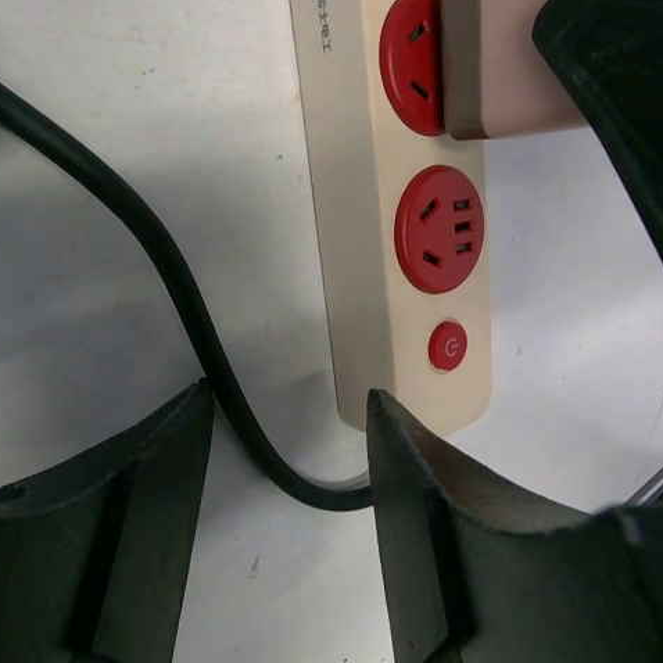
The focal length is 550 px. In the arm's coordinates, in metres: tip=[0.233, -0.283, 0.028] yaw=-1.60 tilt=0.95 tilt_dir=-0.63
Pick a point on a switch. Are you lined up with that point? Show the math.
Switch: at (448, 346)
Spot straight below the gripper: (255, 386)
Offset right in the picture ≈ 0.049 m
Offset up in the picture ≈ 0.011 m
Picture right, in the arm's axes = (cos(yaw), sin(yaw)) = (cos(-1.60), sin(-1.60)) = (-0.029, -1.000)
Picture up, in the arm's axes = (-sin(yaw), cos(yaw)) = (1.000, -0.029)
Move = offset right × picture right + offset up × picture up = 0.049 × (-0.029, -1.000) + 0.011 × (1.000, -0.029) = (0.010, -0.049) m
Target = tip + move = (0.233, -0.283) + (0.010, -0.049) = (0.243, -0.332) m
Length of the move = √(0.010² + (-0.049)²) = 0.050 m
Lined up (within 0.02 m)? 0.050 ≥ 0.02, so no
